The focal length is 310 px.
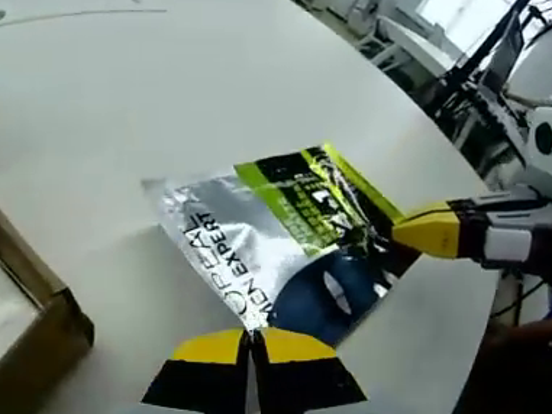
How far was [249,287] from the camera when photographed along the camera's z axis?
0.444 feet

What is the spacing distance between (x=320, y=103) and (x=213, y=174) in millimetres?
236

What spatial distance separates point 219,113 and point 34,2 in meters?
0.327

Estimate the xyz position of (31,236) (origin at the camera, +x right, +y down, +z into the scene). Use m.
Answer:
(-0.132, 0.018, 0.127)

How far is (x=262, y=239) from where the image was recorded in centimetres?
15.6

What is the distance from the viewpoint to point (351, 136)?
33.8 centimetres

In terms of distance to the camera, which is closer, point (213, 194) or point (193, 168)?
point (213, 194)

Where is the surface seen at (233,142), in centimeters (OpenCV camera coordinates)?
(-3.4, -5.2, 24.3)

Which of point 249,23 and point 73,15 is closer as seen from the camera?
point 73,15

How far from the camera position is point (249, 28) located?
1.360 feet

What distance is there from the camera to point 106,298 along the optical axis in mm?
133

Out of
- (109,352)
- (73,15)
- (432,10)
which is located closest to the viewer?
(109,352)

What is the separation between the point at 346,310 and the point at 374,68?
570 mm

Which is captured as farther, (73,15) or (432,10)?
(432,10)

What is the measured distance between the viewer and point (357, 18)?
399.9cm

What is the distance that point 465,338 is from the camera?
9.32 inches

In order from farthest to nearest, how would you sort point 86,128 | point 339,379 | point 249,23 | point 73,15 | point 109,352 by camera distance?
point 249,23
point 73,15
point 86,128
point 109,352
point 339,379

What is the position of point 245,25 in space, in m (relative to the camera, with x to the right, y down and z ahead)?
(-0.044, -0.283, 0.417)

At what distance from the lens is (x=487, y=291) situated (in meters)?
0.301

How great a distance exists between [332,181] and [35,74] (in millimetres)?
264

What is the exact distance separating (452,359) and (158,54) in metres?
0.409

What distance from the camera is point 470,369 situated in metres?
0.217

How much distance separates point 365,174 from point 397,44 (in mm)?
1908
